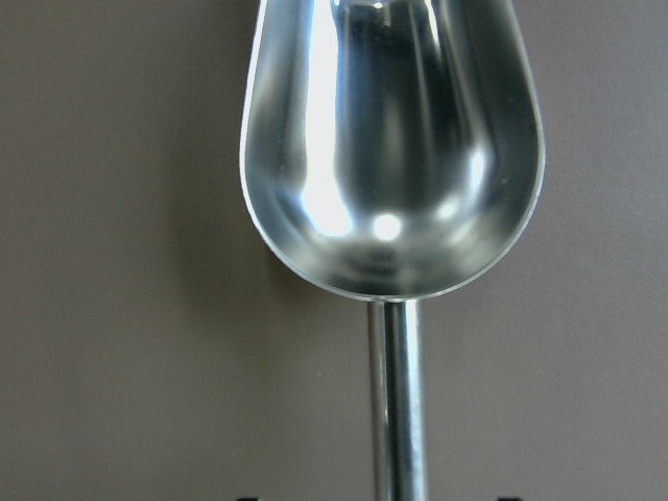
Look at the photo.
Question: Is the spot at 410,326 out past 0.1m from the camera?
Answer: yes

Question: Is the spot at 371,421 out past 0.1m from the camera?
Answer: yes

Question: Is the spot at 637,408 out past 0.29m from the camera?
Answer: no

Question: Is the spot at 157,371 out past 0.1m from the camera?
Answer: yes

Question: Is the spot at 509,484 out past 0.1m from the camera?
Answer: yes

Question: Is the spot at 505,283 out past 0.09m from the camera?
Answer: yes

